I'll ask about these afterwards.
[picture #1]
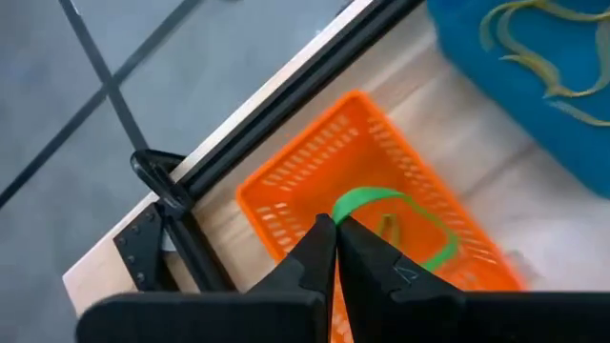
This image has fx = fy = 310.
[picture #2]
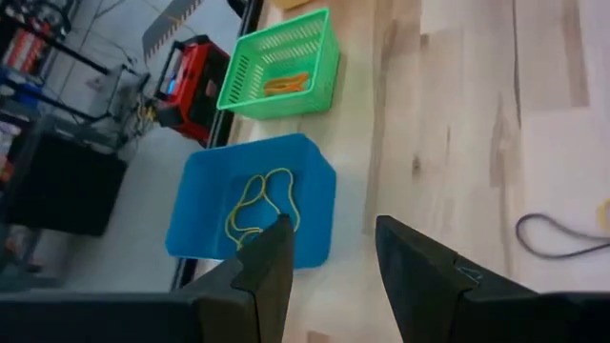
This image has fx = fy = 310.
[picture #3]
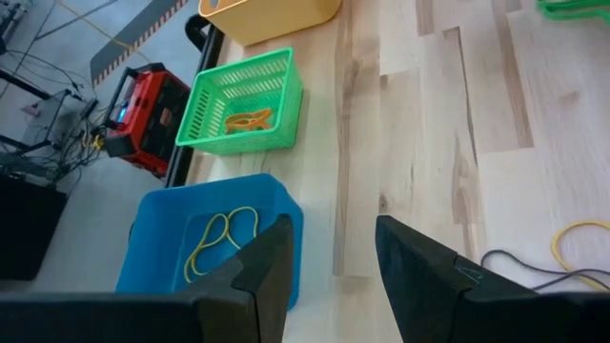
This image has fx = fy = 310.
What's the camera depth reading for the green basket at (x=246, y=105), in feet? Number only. 1.4
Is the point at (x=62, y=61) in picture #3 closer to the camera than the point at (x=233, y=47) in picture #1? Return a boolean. false
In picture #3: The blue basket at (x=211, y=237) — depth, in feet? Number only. 1.2
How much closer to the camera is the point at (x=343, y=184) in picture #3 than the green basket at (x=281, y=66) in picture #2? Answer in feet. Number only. 0.4
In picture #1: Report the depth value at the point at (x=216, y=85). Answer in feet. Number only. 4.3
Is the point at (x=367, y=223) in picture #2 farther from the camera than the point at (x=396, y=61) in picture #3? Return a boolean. false
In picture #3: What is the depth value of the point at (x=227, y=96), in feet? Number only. 1.5
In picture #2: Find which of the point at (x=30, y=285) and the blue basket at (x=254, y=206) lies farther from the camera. point at (x=30, y=285)
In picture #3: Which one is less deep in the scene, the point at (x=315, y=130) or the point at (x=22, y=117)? point at (x=315, y=130)
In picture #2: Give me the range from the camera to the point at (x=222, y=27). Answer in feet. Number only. 7.5
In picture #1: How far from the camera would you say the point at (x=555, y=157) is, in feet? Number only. 0.7
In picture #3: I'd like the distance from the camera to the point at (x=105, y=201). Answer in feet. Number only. 6.5
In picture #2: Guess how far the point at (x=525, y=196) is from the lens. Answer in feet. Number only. 0.8
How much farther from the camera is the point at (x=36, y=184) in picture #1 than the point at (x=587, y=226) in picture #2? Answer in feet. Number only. 4.7
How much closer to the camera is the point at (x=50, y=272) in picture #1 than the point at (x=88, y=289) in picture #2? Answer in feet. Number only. 1.9
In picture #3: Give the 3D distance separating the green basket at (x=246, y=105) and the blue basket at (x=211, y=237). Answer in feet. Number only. 0.6
